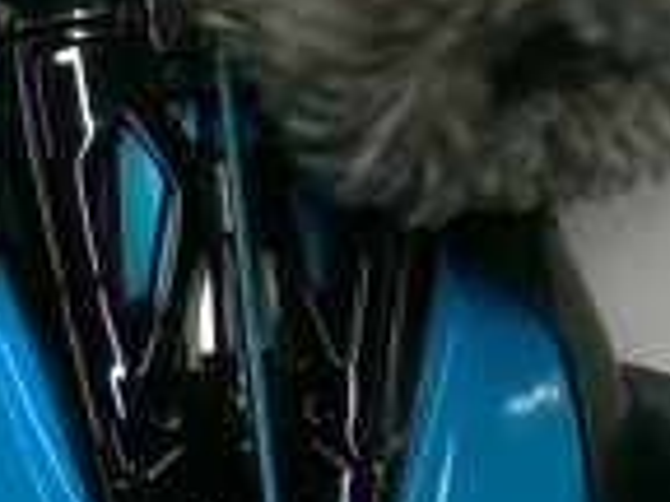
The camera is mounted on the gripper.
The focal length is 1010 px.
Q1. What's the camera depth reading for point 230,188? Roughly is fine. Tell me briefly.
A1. 78 millimetres or so.

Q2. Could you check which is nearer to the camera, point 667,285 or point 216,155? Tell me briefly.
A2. Point 216,155.

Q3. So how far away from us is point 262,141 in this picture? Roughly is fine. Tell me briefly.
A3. Depth: 80 millimetres.

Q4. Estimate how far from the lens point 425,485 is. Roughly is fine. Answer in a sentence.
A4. It's roughly 73 millimetres from the lens.

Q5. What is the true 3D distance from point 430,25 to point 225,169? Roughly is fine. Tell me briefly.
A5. About 19 millimetres apart.

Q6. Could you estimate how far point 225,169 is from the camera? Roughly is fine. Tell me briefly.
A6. 78 millimetres, roughly.

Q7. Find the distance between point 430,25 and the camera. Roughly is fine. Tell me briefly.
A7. Maybe 81 millimetres.

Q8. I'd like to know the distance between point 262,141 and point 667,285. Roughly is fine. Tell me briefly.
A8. Roughly 61 millimetres.

